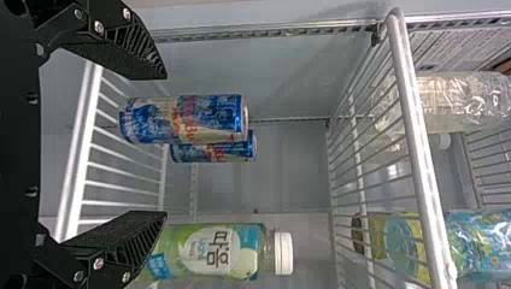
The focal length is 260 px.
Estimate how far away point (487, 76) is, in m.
0.248
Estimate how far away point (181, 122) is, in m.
0.273
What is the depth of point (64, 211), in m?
0.204
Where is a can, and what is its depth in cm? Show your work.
Location: (231, 152)
Opposite edges: (172, 160), (255, 144)
Size in the image = √((255 - 172)² + (160 - 144)²) = 85 px
Physical size ≈ 13.4 cm
Depth = focal length · physical size / size in the image = 260 · 13.4 / 85 = 41.0 cm
